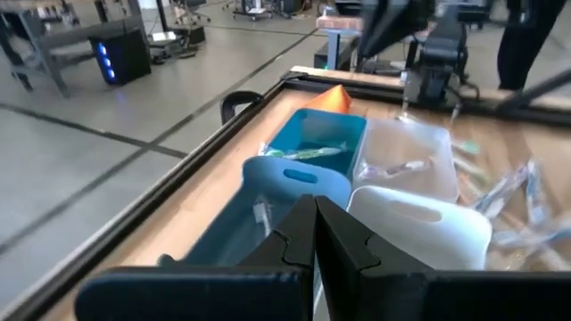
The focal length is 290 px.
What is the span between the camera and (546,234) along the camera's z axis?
1.152ft

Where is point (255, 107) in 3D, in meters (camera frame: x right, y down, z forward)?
(-0.072, -0.126, 0.657)

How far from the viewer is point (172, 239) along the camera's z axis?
0.374 meters

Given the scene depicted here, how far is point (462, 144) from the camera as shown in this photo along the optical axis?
1.800 feet

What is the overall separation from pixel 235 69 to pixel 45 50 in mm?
1849

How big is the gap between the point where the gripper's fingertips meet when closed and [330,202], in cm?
1.4

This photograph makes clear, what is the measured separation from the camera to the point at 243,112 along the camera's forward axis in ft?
2.077

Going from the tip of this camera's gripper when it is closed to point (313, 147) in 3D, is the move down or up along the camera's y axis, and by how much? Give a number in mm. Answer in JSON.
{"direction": "up", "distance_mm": 48}

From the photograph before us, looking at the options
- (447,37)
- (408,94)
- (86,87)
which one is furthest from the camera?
(86,87)

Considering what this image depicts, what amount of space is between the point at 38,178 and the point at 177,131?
928 millimetres

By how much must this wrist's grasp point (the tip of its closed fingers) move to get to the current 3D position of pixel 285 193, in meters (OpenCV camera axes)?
(-0.013, 0.023, 0.292)

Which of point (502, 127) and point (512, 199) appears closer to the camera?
point (512, 199)

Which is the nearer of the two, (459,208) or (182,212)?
(459,208)

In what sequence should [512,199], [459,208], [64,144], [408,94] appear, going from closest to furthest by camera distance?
[459,208] < [512,199] < [408,94] < [64,144]

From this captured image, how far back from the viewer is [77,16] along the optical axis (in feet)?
10.260

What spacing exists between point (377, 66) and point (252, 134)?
251.8 centimetres

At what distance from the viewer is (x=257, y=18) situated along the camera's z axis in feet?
18.886

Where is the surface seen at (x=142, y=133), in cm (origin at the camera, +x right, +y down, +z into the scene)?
(-115.4, -23.6, 229.0)

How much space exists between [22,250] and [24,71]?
100.27 inches

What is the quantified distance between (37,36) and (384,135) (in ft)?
11.191

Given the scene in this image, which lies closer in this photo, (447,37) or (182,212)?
(182,212)

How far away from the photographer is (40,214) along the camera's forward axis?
1.572 meters

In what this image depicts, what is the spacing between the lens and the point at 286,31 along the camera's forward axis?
5113 millimetres

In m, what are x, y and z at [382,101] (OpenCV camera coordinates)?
(0.235, -0.152, 0.712)

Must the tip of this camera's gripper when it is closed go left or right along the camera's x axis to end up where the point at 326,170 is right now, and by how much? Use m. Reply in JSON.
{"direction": "right", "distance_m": 0.038}

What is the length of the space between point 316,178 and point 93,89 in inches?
135.78

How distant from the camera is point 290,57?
384.5cm
